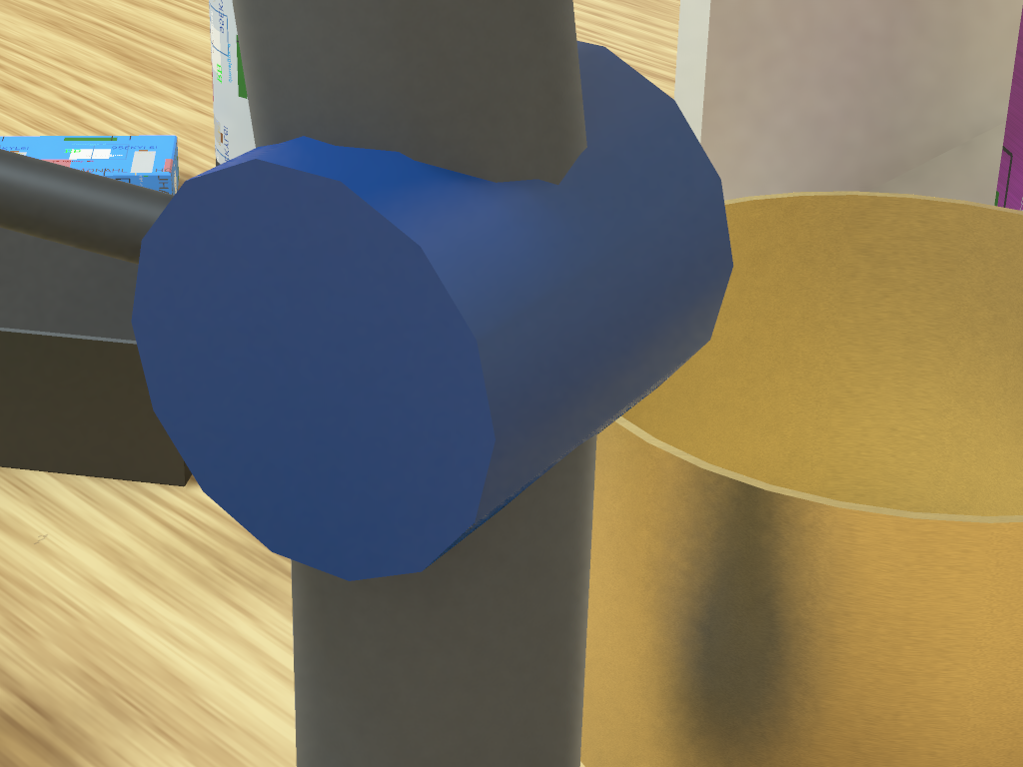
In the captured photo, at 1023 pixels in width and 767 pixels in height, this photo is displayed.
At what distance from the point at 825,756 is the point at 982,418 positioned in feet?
0.630

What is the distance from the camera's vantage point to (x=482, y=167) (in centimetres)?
38.3

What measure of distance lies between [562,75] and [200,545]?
0.333 metres

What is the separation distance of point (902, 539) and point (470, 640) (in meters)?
0.121

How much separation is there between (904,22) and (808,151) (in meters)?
0.078

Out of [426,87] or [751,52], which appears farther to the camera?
[751,52]

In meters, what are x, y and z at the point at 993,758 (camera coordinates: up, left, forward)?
(-0.093, -0.119, 0.523)

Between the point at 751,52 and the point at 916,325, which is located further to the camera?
the point at 751,52

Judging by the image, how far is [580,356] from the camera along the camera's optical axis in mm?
391

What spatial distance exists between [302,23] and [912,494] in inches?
15.17

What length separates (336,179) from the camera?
14.45 inches

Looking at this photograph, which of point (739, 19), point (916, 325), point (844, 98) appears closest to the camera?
point (916, 325)

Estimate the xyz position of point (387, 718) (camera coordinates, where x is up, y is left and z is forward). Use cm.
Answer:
(-6.9, 2.5, 43.4)

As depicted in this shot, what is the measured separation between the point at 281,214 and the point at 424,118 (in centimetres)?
3.1

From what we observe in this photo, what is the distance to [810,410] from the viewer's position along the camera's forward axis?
696 mm

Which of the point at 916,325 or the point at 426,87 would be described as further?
the point at 916,325

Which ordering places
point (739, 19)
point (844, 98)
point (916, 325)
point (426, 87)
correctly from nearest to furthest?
point (426, 87) < point (916, 325) < point (739, 19) < point (844, 98)

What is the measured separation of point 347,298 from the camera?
376 mm

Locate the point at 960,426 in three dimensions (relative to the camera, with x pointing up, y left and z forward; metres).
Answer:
(-0.014, -0.146, 0.689)

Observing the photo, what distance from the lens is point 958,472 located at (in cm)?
69.6

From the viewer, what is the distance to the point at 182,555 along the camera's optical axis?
0.681 metres

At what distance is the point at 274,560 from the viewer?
2.230 feet

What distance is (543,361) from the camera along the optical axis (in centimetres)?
38.1
